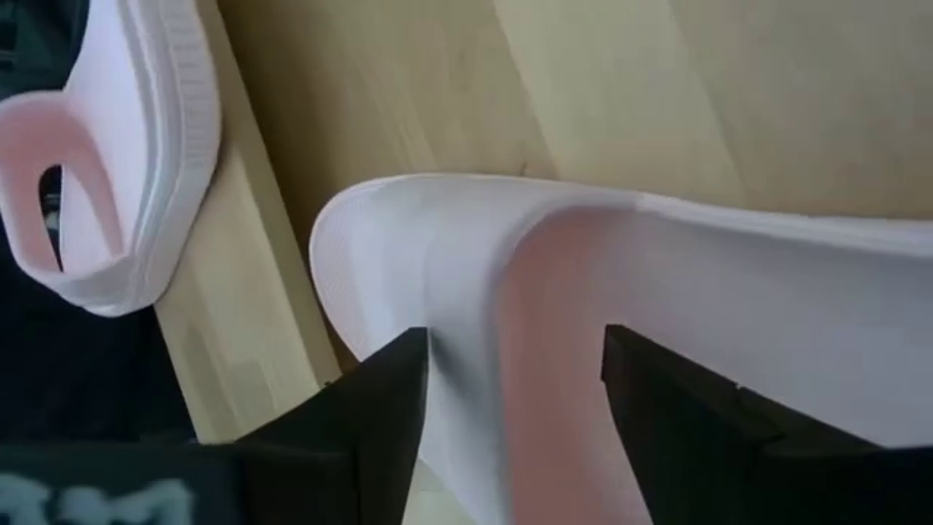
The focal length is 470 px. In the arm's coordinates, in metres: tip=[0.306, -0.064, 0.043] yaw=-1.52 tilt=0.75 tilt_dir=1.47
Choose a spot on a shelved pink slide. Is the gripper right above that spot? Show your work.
Shelved pink slide: pixel (532, 301)
Where the gripper would land: (513, 344)
Error right in the picture ≈ -0.018 m (measured in the arm's xy plane; from this camera angle, the point appears right of the landing spot)
Error up in the picture ≈ -0.002 m
Picture right, in the arm's axes = (cos(yaw), sin(yaw)) = (cos(-1.52), sin(-1.52)) = (0.051, -0.999)
Picture up, in the arm's axes = (-sin(yaw), cos(yaw)) = (0.999, 0.051)
Move = error right * picture right + error up * picture up = -0.018 * (0.051, -0.999) + (-0.002) * (0.999, 0.051) = (-0.003, 0.018) m
Target = tip + move = (0.306, -0.064) + (-0.003, 0.018) = (0.303, -0.046) m
Distance to move = sqrt((-0.003)^2 + 0.018^2) = 0.018 m
Lined up (within 0.02 m)? 0.018 < 0.02, so yes
